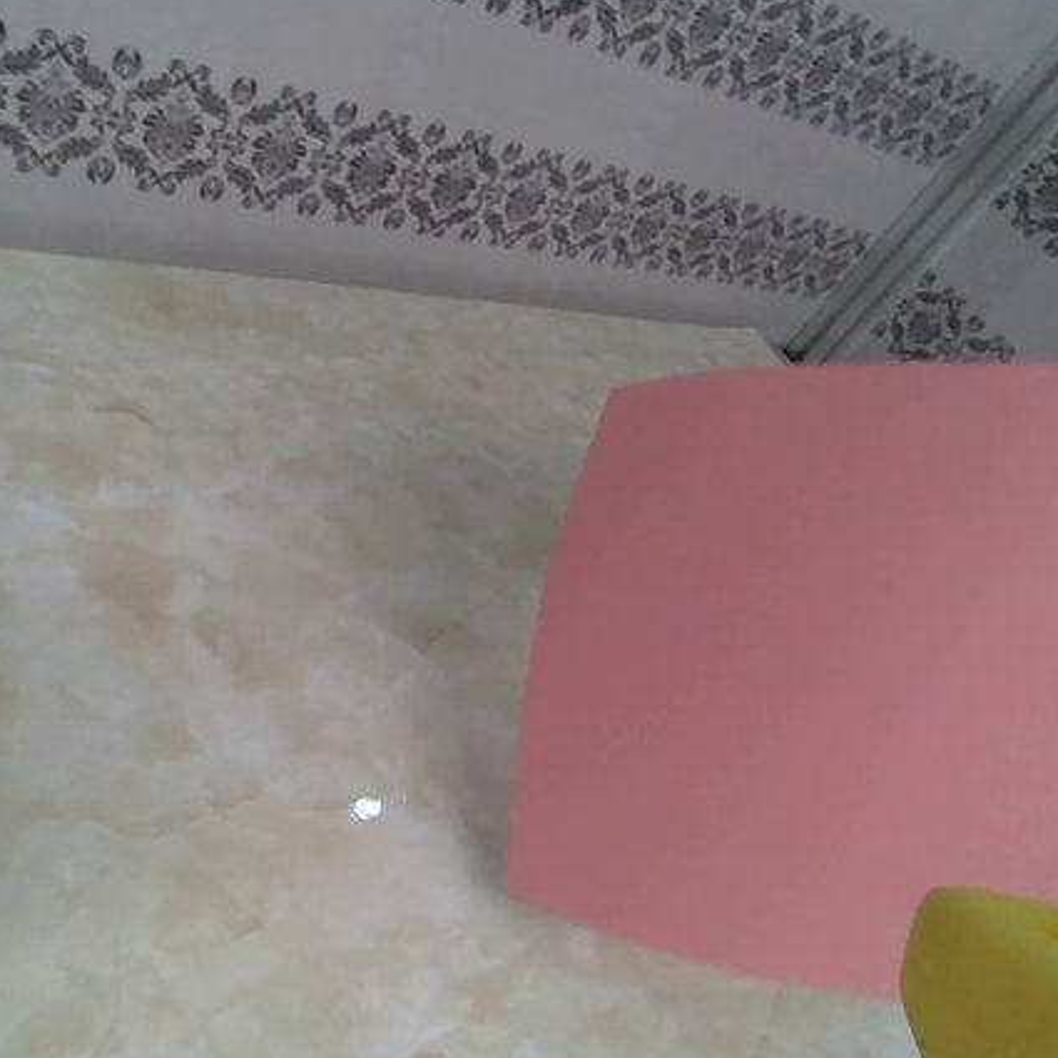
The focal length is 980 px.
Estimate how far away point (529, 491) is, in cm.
54.6
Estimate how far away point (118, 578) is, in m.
0.386
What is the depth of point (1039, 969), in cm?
7.5
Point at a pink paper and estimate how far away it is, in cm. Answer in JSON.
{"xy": [880, 616], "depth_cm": 26.6}
